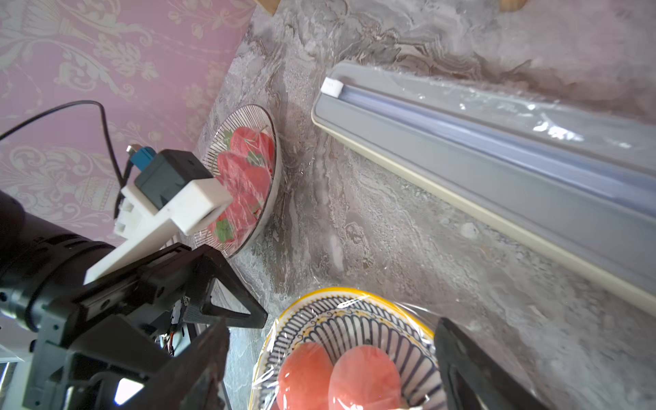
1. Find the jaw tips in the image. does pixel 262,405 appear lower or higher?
lower
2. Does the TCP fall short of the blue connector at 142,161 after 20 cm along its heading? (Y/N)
N
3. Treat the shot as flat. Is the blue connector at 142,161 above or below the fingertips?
above
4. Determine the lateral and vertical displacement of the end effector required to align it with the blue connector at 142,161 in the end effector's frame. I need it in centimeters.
12.4 to the left, then 4.2 up
